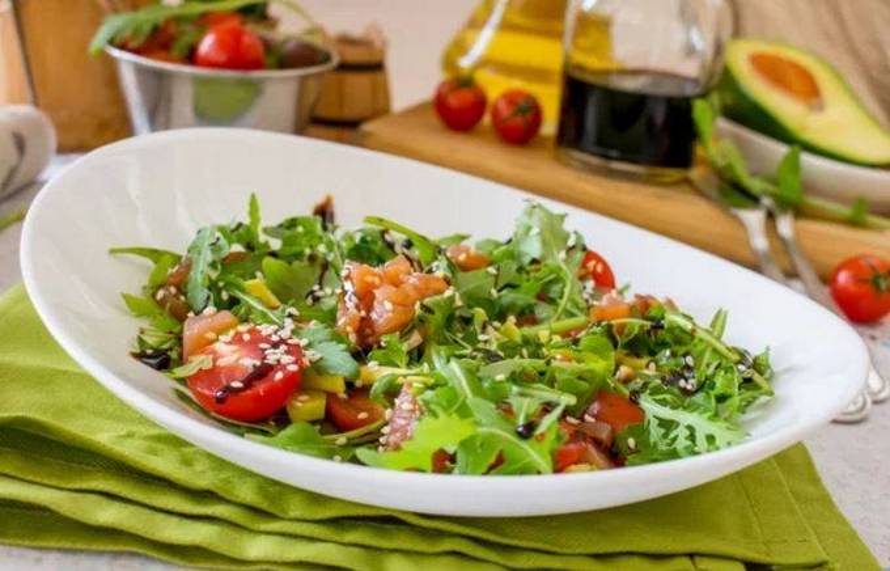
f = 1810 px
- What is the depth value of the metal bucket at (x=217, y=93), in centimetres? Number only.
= 81.0
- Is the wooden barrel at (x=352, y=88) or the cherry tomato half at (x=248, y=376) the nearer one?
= cherry tomato half
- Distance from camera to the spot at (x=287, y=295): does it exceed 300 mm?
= yes
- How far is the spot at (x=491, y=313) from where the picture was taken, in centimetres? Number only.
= 61.6
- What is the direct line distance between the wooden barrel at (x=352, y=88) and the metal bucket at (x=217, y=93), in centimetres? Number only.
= 12.0
